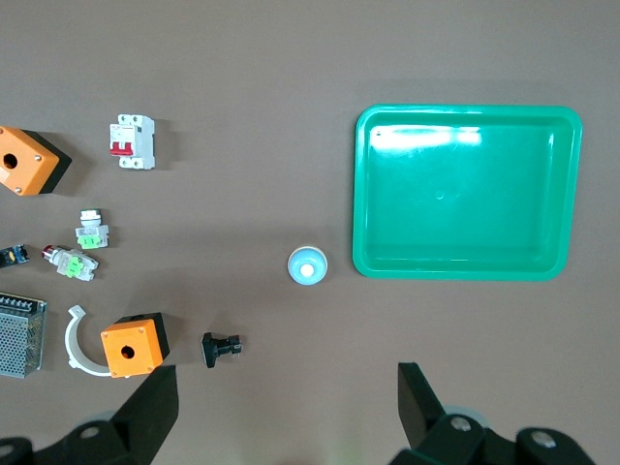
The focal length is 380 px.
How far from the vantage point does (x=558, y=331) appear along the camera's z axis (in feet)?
2.038

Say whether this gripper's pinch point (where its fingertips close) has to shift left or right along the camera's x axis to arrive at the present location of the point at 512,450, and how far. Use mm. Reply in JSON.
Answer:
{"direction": "right", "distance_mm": 64}

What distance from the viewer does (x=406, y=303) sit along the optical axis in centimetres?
62.2

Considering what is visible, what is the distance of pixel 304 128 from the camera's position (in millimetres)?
582

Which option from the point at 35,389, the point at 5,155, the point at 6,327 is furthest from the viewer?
the point at 35,389

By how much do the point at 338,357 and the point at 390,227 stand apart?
0.790 ft

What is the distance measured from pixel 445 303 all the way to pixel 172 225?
1.532 ft

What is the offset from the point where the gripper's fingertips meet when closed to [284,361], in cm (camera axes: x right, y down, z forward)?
(-3.7, 16.1, 48.2)

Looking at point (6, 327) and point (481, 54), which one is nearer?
point (481, 54)

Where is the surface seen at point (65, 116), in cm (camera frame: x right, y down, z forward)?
(-39.2, -18.6, 58.9)

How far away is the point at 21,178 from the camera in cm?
54.0

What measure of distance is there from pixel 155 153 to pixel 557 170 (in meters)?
0.627

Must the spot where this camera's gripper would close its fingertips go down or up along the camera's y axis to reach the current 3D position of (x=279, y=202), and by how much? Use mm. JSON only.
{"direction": "up", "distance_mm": 109}

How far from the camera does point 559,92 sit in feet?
1.841

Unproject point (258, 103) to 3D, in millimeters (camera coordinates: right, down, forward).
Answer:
(-84, -202, 578)

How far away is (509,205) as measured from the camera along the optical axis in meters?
0.590

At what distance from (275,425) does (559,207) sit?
59.4cm

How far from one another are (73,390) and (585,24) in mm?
1023

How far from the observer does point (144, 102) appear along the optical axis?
0.582m

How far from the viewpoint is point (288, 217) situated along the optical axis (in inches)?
23.83

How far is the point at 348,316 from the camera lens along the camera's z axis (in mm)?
629

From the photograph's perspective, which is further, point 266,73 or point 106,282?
point 106,282

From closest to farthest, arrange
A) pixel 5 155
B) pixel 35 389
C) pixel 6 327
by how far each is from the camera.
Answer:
1. pixel 5 155
2. pixel 6 327
3. pixel 35 389

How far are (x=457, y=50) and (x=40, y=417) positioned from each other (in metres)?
0.943

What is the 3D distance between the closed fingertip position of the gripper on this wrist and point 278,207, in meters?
0.453

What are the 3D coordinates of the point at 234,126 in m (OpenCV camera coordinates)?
(-0.121, -0.168, 0.585)

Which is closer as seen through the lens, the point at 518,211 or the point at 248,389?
the point at 518,211
